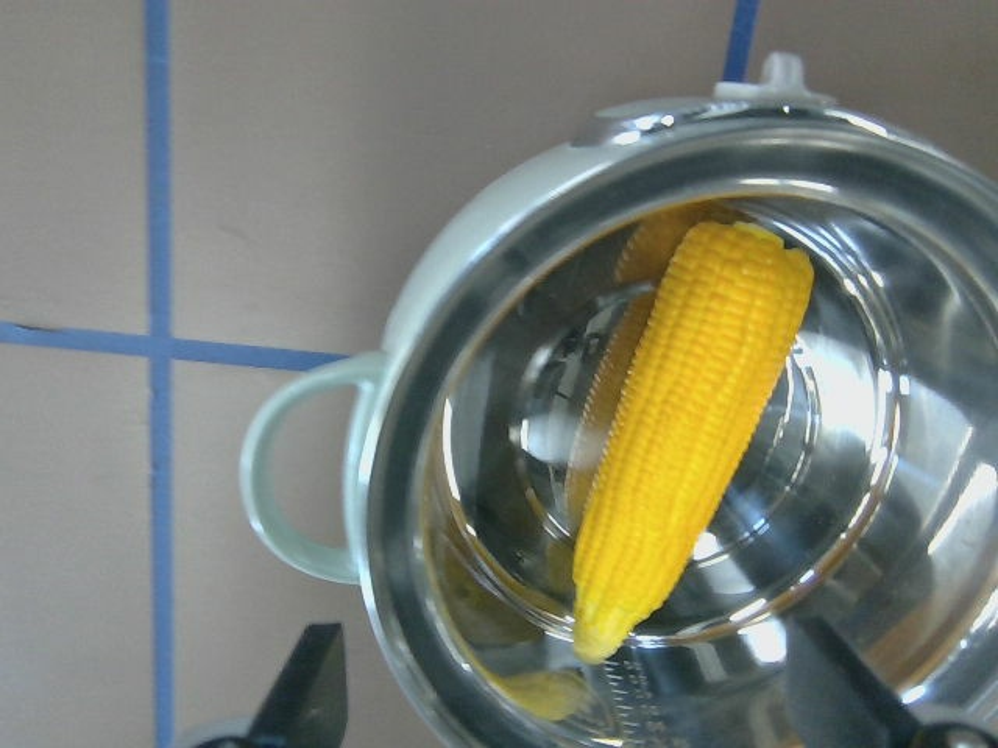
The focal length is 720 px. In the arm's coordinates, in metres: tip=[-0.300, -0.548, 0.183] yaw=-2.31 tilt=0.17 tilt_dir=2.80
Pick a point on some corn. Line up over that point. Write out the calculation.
Corn: pixel (733, 295)
Going straight down, the gripper lands at: (511, 429)
Error right in the picture ≈ 0.069 m
Error up in the picture ≈ 0.063 m
Picture right, in the arm's axes = (cos(yaw), sin(yaw)) = (cos(-2.31), sin(-2.31)) = (-0.674, -0.739)
Picture up, in the arm's axes = (-sin(yaw), cos(yaw)) = (0.739, -0.674)
Move = error right × picture right + error up × picture up = 0.069 × (-0.674, -0.739) + 0.063 × (0.739, -0.674) = (0.000, -0.093) m
Target = tip + move = (-0.300, -0.548) + (0.000, -0.093) = (-0.300, -0.641) m
Distance to move = √(0.000² + (-0.093)²) = 0.093 m
Already lined up (within 0.02 m)? 0.093 ≥ 0.02, so no
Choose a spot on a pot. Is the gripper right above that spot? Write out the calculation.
Pot: pixel (858, 518)
Going straight down, the gripper lands at: (511, 429)
Error right in the picture ≈ 0.141 m
Error up in the picture ≈ -0.036 m
Picture right, in the arm's axes = (cos(yaw), sin(yaw)) = (cos(-2.31), sin(-2.31)) = (-0.674, -0.739)
Picture up, in the arm's axes = (-sin(yaw), cos(yaw)) = (0.739, -0.674)
Move = error right × picture right + error up × picture up = 0.141 × (-0.674, -0.739) + (-0.036) × (0.739, -0.674) = (-0.122, -0.080) m
Target = tip + move = (-0.300, -0.548) + (-0.122, -0.080) = (-0.422, -0.628) m
Distance to move = √((-0.122)² + (-0.080)²) = 0.146 m
Lined up (within 0.02 m)? 0.146 ≥ 0.02, so no
